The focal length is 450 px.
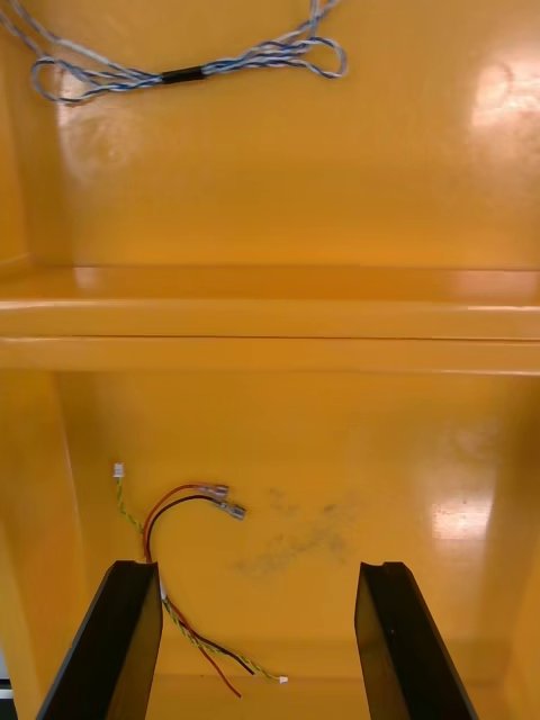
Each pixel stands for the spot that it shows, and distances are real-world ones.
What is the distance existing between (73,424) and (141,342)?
0.375ft

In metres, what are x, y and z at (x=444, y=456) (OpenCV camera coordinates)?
(0.111, 0.058, 0.265)

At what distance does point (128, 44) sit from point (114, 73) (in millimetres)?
14

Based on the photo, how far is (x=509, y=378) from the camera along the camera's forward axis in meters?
0.249

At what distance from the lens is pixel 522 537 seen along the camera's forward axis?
285mm

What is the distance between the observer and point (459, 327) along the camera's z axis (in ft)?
0.569

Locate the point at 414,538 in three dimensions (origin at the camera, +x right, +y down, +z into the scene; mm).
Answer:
(100, 116, 285)

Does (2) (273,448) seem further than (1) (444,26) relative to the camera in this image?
Yes

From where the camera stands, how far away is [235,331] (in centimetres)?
17.6

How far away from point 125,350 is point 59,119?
0.121 metres

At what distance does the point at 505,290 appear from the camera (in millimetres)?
193

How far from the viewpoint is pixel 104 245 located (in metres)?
0.228

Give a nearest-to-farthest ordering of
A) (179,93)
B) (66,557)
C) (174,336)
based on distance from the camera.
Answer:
(174,336) → (179,93) → (66,557)

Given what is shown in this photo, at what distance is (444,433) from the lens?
260 millimetres

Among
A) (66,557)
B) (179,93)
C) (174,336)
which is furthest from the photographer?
(66,557)

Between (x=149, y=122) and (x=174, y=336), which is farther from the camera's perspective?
(x=149, y=122)

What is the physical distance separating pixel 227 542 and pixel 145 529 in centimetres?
5.3

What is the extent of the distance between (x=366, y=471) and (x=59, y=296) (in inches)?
7.69

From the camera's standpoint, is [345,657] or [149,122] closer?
[149,122]

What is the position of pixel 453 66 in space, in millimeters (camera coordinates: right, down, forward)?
(88, -133, 199)

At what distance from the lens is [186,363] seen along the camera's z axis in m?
0.181

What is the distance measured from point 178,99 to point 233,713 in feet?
1.264

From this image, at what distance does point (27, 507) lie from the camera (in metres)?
0.229
